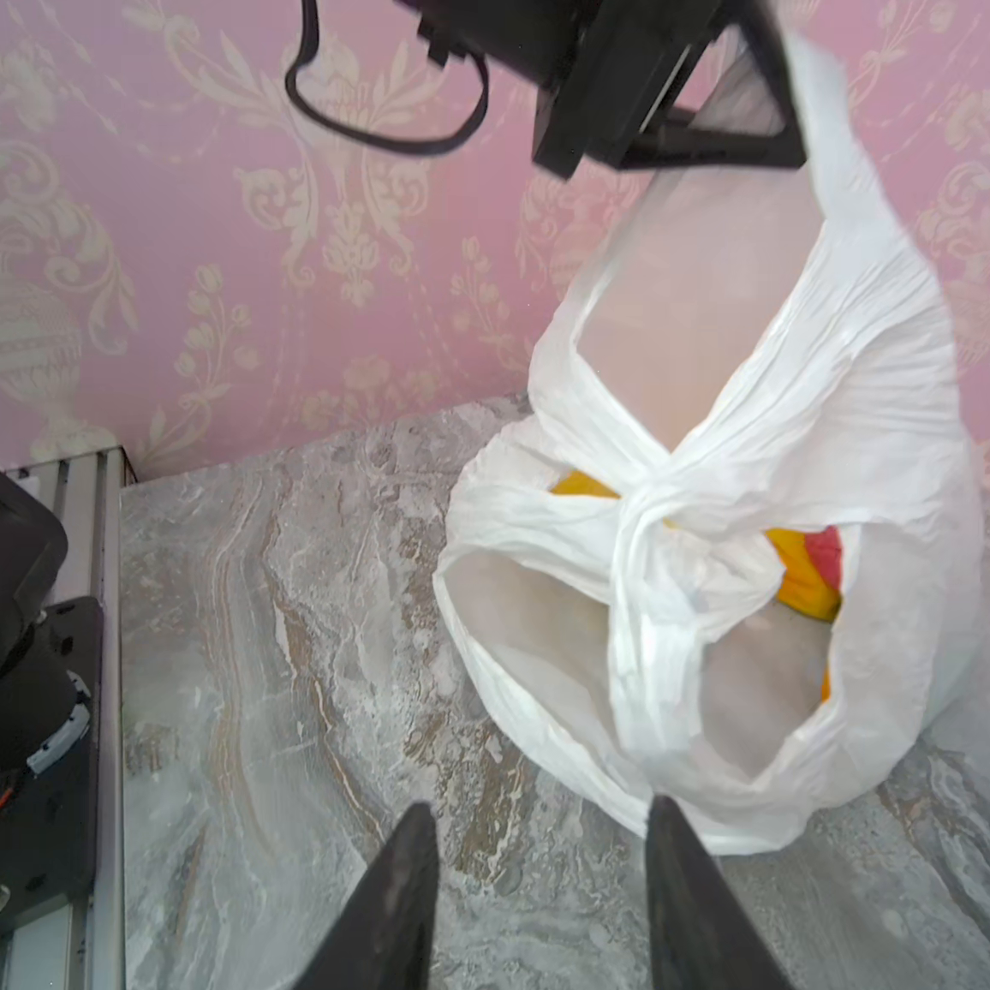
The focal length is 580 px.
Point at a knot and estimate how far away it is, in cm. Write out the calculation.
Position in the image: (647, 527)
Edge pixels: (619, 514), (684, 489)
Size in pixels = √((684 - 619)² + (514 - 489)²) = 70 px
True size ≈ 2.2 cm
Distance = focal length · true size / size in pixels = 580 · 2.2 / 70 = 18.2 cm
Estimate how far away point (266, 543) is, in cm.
45.7
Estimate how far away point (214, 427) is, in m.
0.593
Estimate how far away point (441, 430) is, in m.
0.603
